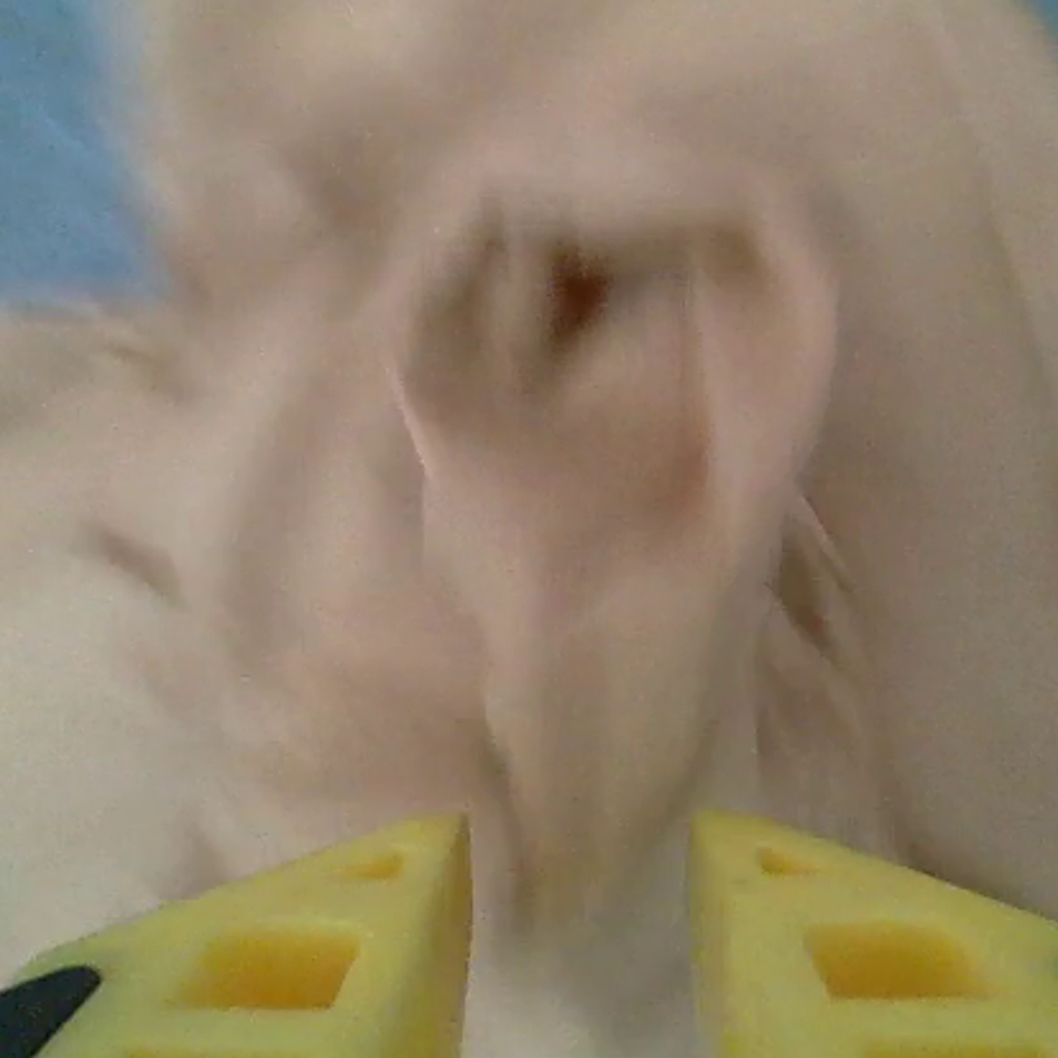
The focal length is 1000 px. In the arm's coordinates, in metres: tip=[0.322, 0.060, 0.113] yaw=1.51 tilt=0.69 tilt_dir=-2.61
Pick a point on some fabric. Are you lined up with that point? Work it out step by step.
Fabric: at (683, 389)
Going straight down, the gripper lands at: (789, 732)
Gap right in the picture ≈ -0.018 m
Gap up in the picture ≈ 0.061 m
Picture right, in the arm's axes = (cos(yaw), sin(yaw)) = (cos(1.51), sin(1.51)) = (0.061, 0.998)
Picture up, in the arm's axes = (-sin(yaw), cos(yaw)) = (-0.998, 0.061)
Move = gap right × picture right + gap up × picture up = -0.018 × (0.061, 0.998) + 0.061 × (-0.998, 0.061) = (-0.062, -0.014) m
Target = tip + move = (0.322, 0.060) + (-0.062, -0.014) = (0.260, 0.046) m
Length of the move = √((-0.062)² + (-0.014)²) = 0.064 m
Lined up (within 0.02 m)? 0.064 ≥ 0.02, so no
